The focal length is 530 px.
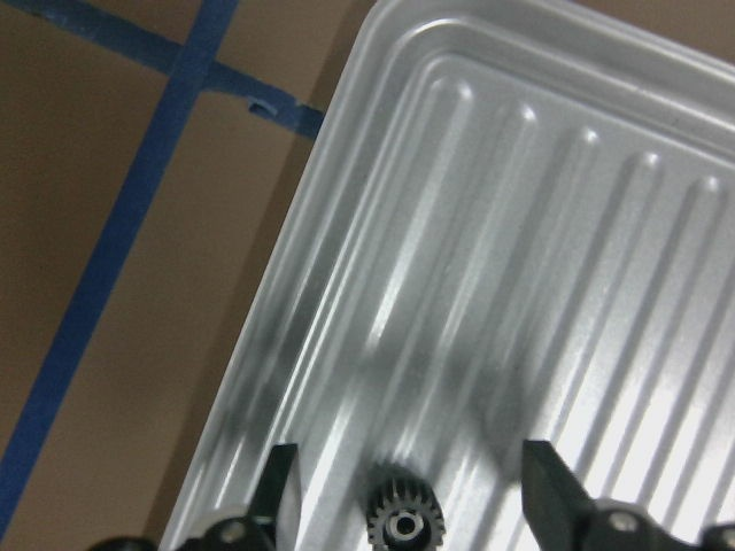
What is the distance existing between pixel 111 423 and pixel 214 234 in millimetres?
65

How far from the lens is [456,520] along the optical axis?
0.517ft

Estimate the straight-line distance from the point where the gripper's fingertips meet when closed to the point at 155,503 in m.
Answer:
0.08

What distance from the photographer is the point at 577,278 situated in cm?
15.6

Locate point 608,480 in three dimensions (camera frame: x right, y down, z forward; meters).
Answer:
(0.071, 0.060, 0.157)

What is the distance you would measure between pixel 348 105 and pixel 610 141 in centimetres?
7.7

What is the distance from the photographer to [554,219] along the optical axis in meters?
0.16

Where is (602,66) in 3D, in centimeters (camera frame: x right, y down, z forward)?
(6.8, -6.1, 15.4)

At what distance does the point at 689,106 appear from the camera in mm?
154

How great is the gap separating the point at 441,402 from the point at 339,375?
0.102 ft

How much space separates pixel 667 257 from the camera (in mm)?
155

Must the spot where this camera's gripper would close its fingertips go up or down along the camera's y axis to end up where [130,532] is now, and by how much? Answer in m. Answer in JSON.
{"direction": "down", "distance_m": 0.020}

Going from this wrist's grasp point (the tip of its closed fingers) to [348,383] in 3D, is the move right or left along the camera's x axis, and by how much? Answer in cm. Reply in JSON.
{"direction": "left", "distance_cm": 1.8}

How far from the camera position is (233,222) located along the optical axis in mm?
159

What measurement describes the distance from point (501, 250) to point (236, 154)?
0.08 m

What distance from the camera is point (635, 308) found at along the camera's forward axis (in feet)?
0.51

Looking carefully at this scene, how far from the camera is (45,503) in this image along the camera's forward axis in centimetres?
16.2

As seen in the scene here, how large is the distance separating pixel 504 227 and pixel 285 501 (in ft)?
0.31

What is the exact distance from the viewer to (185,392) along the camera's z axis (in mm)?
160

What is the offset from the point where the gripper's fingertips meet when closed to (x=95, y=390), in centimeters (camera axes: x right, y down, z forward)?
(-9.5, -2.3, 0.0)

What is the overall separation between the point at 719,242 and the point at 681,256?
0.038 ft

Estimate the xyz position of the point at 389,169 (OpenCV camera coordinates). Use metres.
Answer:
(0.006, -0.032, 0.156)
